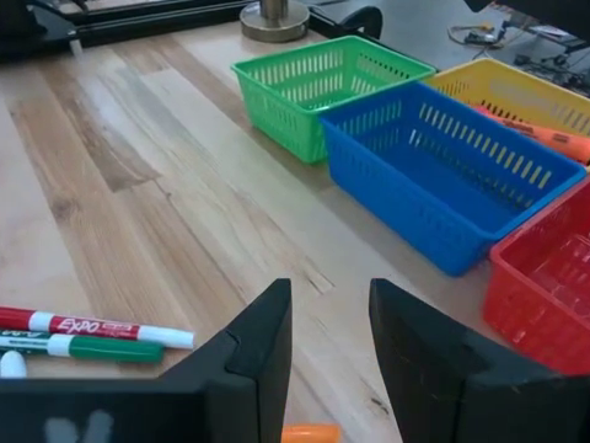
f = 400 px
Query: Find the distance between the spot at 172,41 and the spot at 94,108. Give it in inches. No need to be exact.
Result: Around 7 inches.
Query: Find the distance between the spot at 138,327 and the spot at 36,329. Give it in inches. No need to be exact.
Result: Around 2 inches.
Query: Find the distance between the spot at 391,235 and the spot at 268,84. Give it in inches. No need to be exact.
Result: Around 8 inches.
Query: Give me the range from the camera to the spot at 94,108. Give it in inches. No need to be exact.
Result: About 15 inches from the camera.
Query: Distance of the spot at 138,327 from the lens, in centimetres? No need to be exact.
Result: 22 centimetres or so.
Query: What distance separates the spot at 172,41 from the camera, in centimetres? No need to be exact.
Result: Close to 52 centimetres.
